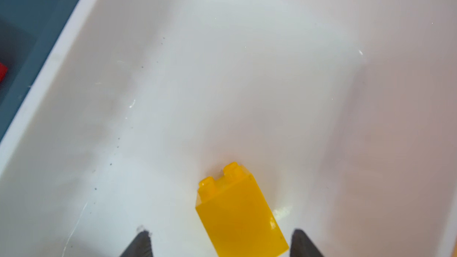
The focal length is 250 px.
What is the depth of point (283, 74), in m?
0.160
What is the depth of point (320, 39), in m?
0.162
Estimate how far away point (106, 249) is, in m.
0.144
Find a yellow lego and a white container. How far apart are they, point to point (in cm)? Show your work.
Yellow lego: at (240, 220), depth ~ 12.0 cm
White container: at (438, 2), depth ~ 11.1 cm
Difference in the image plane ~ 12.9 cm
Depth difference = 12.0 - 11.1 = 0.9 cm
Straight-line distance = sqrt(difference in the image plane**2 + depth difference**2) = sqrt(12.9**2 + 0.9**2) = 12.9 cm
